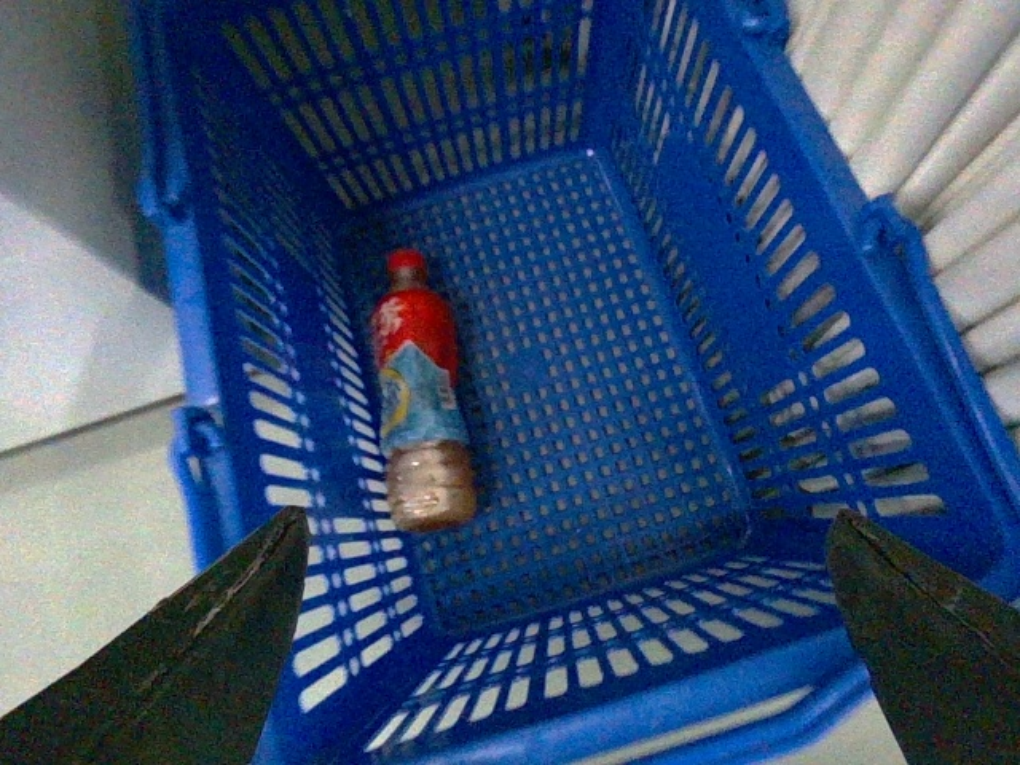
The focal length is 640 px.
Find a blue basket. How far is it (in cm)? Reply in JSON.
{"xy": [713, 357], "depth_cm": 48.8}
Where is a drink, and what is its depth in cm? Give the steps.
Location: (431, 478)
Edge pixels: (383, 394), (455, 385)
Apparent size = sqrt((455 - 383)**2 + (394 - 385)**2) = 73 px
Actual size ~ 5.4 cm
Depth = focal length * actual size / apparent size = 640 * 5.4 / 73 = 47.3 cm
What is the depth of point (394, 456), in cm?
46.4
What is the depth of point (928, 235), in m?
0.279
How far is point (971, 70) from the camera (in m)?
0.244
